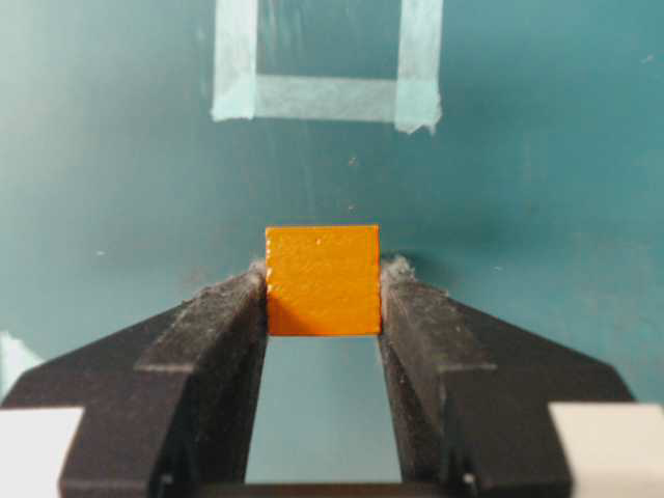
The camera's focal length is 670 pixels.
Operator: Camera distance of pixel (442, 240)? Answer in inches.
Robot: Roughly 7.8 inches.
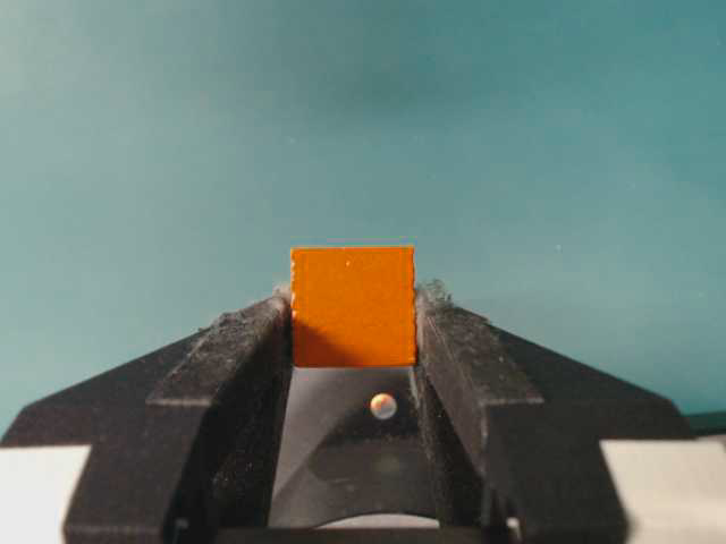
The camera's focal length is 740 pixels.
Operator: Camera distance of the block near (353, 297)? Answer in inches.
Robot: Roughly 5.9 inches.
